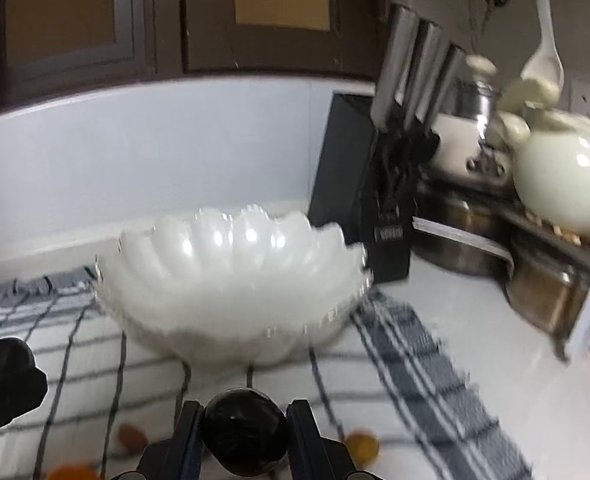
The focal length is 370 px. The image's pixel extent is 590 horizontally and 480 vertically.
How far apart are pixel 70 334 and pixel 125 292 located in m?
0.08

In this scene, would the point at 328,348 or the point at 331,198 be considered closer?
the point at 328,348

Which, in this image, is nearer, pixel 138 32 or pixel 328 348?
pixel 328 348

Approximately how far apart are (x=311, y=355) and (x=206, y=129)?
342 millimetres

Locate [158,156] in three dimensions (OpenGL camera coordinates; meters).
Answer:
(-0.185, 0.122, -0.489)

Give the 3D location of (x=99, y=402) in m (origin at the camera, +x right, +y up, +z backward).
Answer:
(-0.163, -0.133, -0.259)

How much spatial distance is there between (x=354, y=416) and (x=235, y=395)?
0.653 ft

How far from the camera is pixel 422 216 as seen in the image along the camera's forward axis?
52.3cm

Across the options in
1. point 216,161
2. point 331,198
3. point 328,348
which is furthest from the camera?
point 216,161

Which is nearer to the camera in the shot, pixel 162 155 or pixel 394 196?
pixel 394 196

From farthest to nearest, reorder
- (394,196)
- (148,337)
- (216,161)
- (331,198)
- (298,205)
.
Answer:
1. (298,205)
2. (216,161)
3. (331,198)
4. (394,196)
5. (148,337)

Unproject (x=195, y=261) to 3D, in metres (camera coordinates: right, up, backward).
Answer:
(-0.128, -0.026, -0.468)

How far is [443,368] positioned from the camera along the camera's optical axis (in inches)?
12.66

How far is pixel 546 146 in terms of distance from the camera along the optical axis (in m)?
0.33

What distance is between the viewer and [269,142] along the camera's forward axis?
21.47 inches

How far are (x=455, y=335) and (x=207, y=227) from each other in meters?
0.34

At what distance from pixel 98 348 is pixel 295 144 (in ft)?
1.31

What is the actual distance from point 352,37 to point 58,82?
0.51 m

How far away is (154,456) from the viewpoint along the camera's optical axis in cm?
7.8

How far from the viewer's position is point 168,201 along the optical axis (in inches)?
20.43

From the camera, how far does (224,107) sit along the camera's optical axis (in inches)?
19.67

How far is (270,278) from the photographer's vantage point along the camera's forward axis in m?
0.45

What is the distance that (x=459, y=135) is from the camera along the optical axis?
1.545 feet
